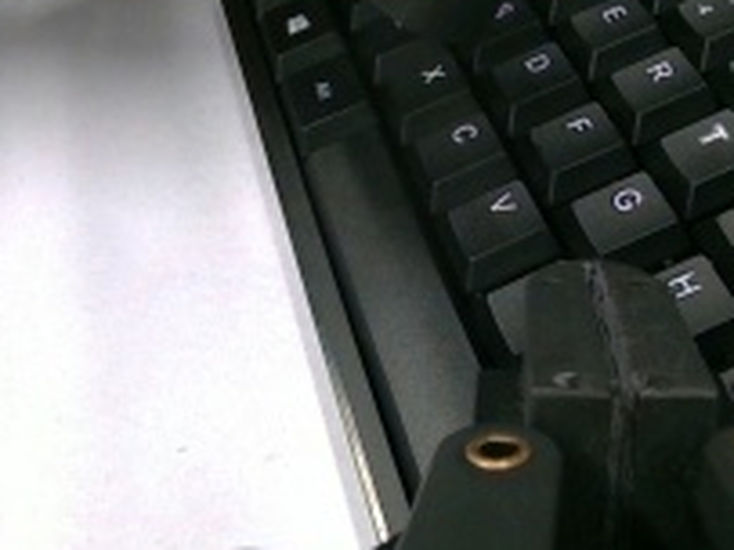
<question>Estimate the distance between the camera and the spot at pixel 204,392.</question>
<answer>15.5 cm</answer>
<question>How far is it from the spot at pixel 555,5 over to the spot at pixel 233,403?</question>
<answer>10.2 cm</answer>
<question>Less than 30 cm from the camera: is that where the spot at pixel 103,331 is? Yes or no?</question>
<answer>Yes</answer>
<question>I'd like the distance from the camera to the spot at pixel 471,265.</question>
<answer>13.1 cm</answer>
